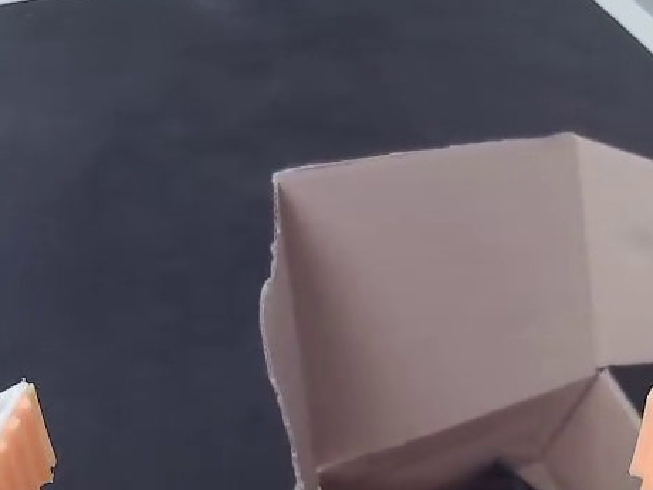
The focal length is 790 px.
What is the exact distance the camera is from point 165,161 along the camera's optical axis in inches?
23.83

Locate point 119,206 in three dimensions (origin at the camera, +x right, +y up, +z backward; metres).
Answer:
(-0.152, 0.029, -0.559)

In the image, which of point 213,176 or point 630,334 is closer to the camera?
point 630,334

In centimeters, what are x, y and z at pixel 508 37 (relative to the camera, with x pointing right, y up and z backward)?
(21.3, 24.6, -87.2)

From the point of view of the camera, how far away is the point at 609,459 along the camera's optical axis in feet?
1.278

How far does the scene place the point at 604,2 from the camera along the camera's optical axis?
1048mm

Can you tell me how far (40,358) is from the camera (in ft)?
1.474

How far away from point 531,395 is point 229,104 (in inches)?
16.08

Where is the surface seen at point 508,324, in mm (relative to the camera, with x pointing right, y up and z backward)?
(87, -37, -364)

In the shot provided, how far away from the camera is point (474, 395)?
35.7cm

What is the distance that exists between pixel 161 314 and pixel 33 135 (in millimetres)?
226

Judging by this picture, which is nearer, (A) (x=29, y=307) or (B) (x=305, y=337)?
(B) (x=305, y=337)

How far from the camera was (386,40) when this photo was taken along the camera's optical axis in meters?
0.813

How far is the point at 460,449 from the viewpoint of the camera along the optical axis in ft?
1.235

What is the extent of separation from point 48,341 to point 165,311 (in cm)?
8.0

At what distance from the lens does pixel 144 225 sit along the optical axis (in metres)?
0.549

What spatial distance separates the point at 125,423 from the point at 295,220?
0.188 metres

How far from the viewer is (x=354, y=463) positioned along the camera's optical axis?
333mm

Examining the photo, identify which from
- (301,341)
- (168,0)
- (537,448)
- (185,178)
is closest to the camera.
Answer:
(301,341)

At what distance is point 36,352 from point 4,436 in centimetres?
37.0

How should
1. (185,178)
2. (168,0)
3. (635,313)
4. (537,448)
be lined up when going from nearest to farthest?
(635,313) < (537,448) < (185,178) < (168,0)

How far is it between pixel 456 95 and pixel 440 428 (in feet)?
1.535

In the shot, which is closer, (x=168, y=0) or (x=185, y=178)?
(x=185, y=178)
